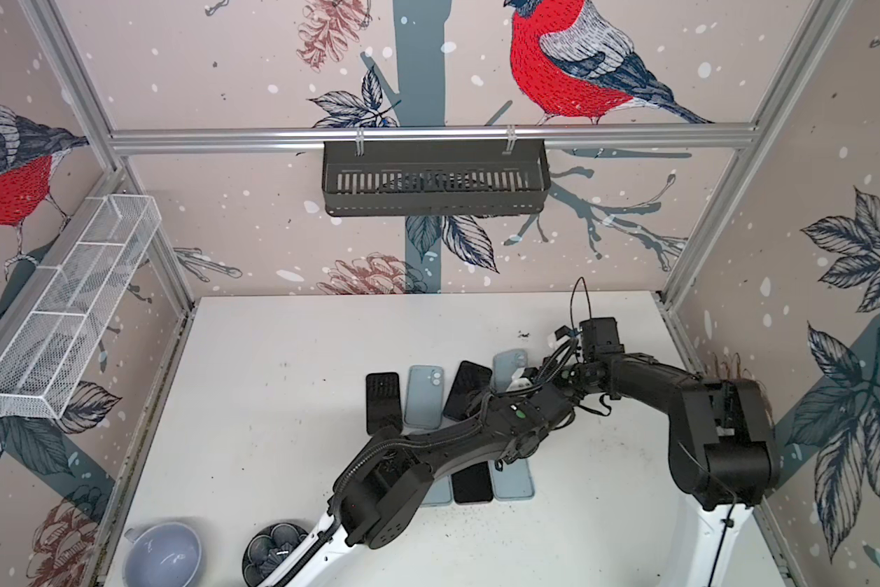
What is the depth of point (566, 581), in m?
0.828
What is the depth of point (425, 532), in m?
0.879
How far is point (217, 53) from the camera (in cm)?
87.9
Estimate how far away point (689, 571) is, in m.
0.609
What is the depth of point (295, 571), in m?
0.633
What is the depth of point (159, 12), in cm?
82.4
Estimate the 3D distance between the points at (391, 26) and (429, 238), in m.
0.439
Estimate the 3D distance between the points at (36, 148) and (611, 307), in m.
1.195
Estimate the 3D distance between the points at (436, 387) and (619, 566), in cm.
46.1
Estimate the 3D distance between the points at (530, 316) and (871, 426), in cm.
65.1
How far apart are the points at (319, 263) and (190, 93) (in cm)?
44.3
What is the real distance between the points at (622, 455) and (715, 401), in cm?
40.5
